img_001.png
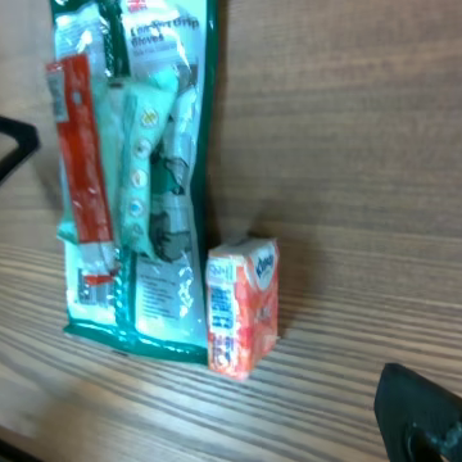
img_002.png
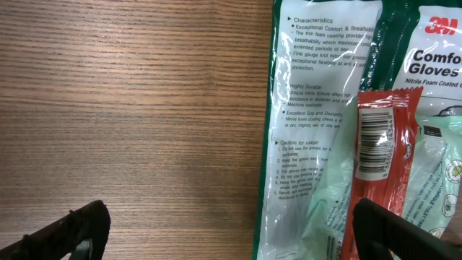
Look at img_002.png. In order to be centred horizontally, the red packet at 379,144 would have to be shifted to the left.
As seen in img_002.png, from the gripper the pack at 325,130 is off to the right.
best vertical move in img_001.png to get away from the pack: down
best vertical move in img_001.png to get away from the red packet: down
